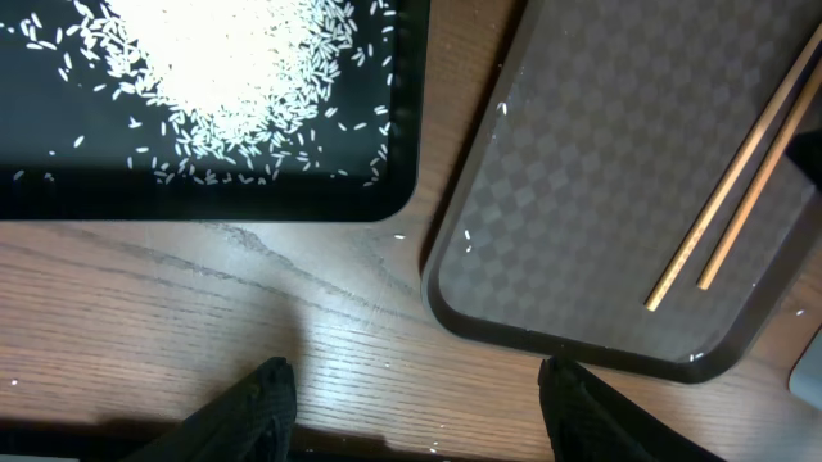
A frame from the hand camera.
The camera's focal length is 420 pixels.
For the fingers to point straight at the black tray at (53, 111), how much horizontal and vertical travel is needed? left: 7 inches / up: 1 inch
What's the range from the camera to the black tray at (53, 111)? roughly 8 inches
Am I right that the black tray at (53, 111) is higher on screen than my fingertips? yes
